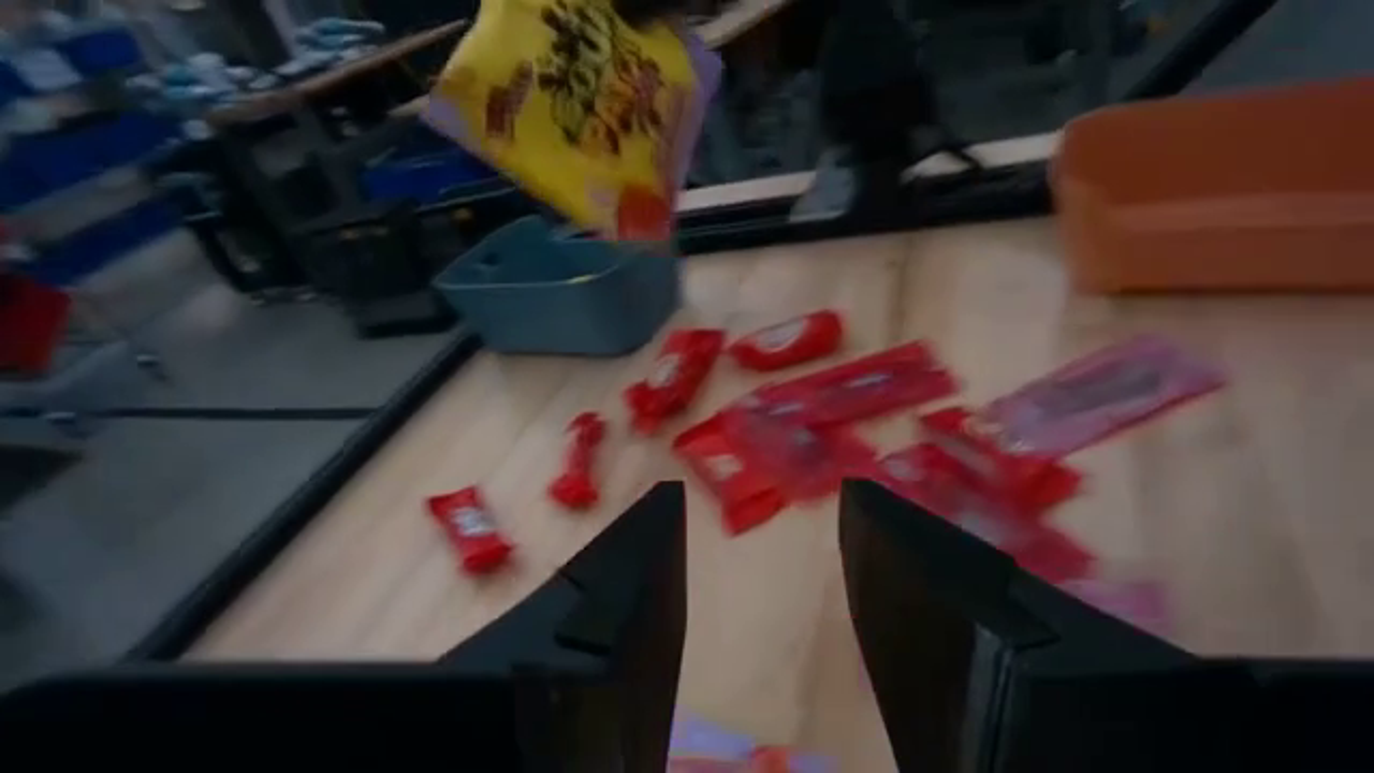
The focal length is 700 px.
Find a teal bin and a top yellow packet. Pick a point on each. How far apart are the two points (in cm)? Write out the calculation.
Teal bin: pixel (554, 293), depth ≈ 53.8 cm
Top yellow packet: pixel (565, 86), depth ≈ 18.3 cm
Difference in the image plane ≈ 7.2 cm
Depth difference = 53.8 - 18.3 = 35.5 cm
Straight-line distance = √(difference in the image plane² + depth difference²) = √(7.2² + 35.5²) = 36.2 cm
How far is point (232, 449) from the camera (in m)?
2.528
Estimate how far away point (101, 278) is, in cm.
380.8
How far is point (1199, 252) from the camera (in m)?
0.408
